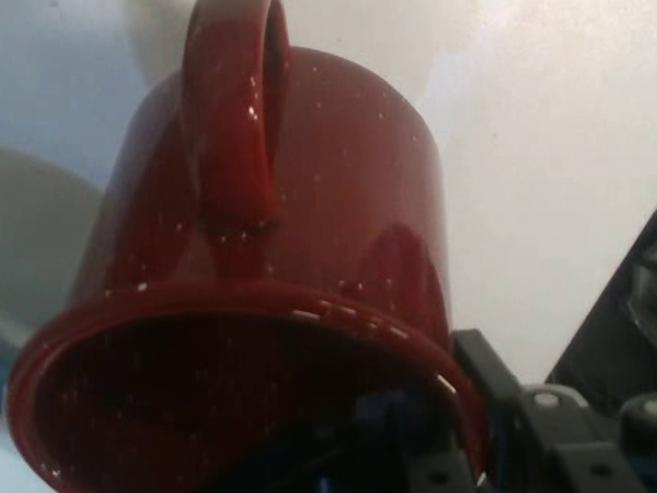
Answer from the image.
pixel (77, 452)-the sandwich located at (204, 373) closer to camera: sandwich not found
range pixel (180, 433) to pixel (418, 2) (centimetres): 15.2
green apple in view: NO
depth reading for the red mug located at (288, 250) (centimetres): 13.8
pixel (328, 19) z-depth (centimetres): 26.9
